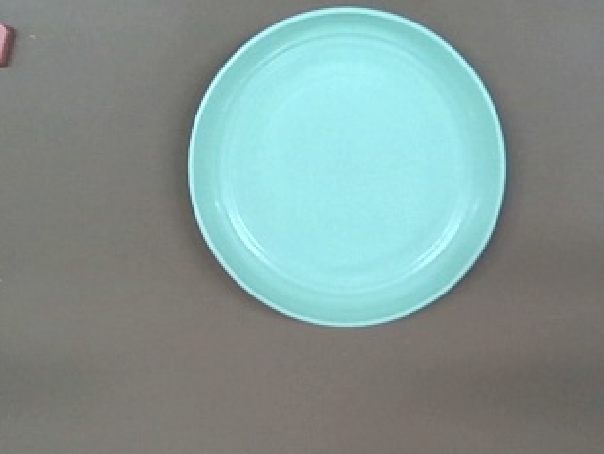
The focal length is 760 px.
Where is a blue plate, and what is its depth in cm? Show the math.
Position in the image: (346, 147)
Endpoints: (188, 167), (505, 167)
Size in the image = 505 - 188 = 317 px
True size: about 19.9 cm
Depth = focal length * true size / size in the image = 760 * 19.9 / 317 = 47.7 cm
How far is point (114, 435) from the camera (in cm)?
54.8
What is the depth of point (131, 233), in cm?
50.5
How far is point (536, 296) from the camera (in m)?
0.525
